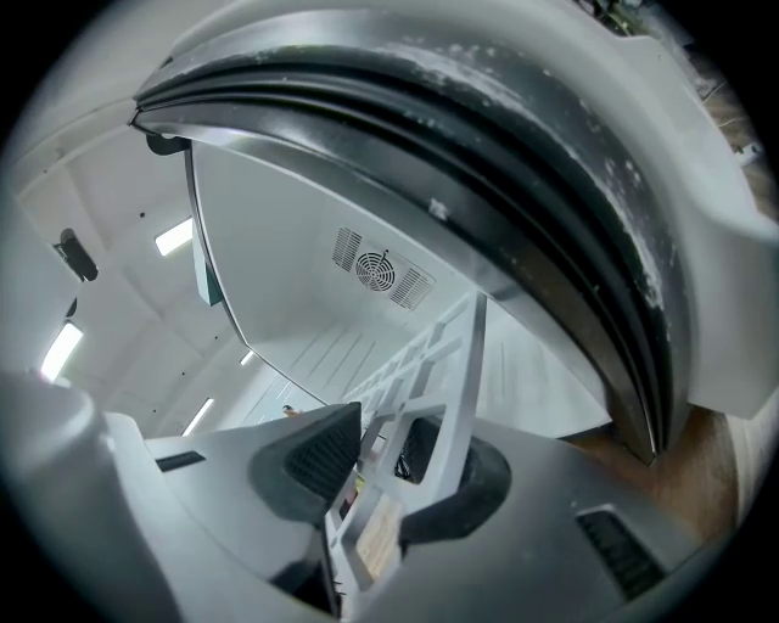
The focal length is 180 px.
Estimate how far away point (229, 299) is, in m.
0.22
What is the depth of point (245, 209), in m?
0.16
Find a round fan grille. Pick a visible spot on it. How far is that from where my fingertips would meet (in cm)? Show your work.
Where the fingertips would meet: pixel (374, 399), depth ≈ 10.7 cm
Round fan grille: pixel (374, 269), depth ≈ 33.2 cm
Ahead = object depth − fingertip depth = 33.2 − 10.7 = 22.5 cm
Right of the fingertips ≈ -1.4 cm
Down from the fingertips ≈ -13.4 cm
Total distance = √(ahead² + right² + down²) = √(22.5² + (-1.4)² + (-13.4)²) = 26.2 cm
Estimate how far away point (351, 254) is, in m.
0.34
